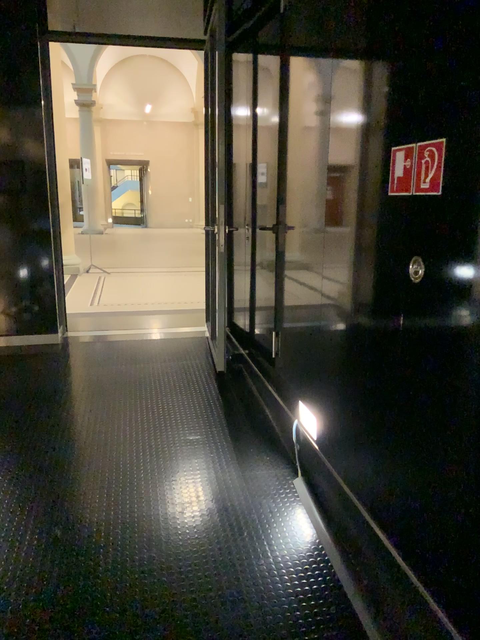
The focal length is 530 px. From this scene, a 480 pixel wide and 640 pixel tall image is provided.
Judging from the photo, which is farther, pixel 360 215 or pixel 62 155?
pixel 62 155

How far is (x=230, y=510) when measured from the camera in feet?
8.02

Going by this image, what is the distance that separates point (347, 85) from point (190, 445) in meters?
2.02

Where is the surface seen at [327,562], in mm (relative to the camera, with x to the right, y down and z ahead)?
(355, 1000, 2127)

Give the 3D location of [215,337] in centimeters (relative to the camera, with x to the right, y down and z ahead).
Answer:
(-20, 20, 439)

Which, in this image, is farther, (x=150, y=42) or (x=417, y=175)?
(x=150, y=42)

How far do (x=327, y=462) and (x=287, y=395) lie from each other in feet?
1.96

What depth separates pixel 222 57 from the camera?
398 cm

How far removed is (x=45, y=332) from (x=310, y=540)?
11.1 ft

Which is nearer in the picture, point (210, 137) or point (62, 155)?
point (210, 137)

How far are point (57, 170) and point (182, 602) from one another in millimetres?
3895

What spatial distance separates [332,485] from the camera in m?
2.40

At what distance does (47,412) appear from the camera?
3332 mm

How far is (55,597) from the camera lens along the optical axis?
1933mm

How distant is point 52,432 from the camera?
10.2ft

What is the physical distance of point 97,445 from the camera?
299 centimetres

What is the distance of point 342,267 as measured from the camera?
2215 millimetres

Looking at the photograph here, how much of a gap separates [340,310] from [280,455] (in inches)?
42.6

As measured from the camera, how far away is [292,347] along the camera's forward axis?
2.89m

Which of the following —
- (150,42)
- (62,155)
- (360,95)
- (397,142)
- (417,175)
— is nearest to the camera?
(417,175)

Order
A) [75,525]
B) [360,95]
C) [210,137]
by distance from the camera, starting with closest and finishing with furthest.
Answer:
[360,95], [75,525], [210,137]

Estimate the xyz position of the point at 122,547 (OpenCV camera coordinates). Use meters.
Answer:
(-0.48, 0.97, 2.19)

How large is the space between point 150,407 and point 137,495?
102 cm
